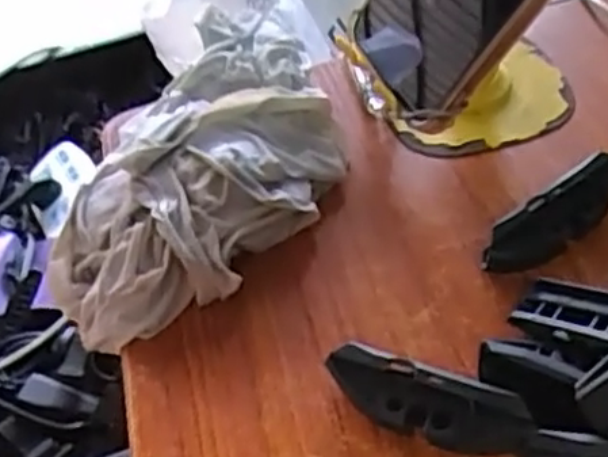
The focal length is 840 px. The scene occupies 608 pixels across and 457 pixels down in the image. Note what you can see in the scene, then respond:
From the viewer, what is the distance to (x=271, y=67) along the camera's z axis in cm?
38.2

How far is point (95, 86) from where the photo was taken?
1.02 meters

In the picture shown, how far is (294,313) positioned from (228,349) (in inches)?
1.12

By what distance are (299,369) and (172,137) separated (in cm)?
11.4

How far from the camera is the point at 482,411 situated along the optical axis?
0.27 meters

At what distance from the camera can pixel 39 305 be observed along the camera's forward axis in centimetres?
80.3

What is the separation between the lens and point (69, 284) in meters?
0.35

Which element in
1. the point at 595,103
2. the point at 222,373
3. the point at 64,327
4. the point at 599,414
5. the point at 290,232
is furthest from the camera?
the point at 64,327

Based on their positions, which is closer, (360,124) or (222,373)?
(222,373)

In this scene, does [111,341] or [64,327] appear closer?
[111,341]

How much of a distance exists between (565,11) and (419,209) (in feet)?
0.56

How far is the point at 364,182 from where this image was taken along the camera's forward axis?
0.38 meters

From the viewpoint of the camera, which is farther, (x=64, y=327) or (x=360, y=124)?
(x=64, y=327)

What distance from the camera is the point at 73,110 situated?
1.02 meters

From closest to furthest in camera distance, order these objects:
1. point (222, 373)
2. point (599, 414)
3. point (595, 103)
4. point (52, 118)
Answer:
point (599, 414), point (222, 373), point (595, 103), point (52, 118)

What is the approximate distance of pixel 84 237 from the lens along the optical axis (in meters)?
0.36

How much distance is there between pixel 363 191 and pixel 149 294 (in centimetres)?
10.5

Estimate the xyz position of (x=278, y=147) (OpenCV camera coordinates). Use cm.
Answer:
(-1.1, -3.5, 35.9)

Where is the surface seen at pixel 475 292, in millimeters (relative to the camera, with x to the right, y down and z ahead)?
(67, 24, 323)

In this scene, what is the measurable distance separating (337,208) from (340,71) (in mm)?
93

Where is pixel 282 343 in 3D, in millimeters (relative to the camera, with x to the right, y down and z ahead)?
(-8, 43, 319)

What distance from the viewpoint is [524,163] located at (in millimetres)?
369

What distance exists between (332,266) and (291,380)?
2.15 inches
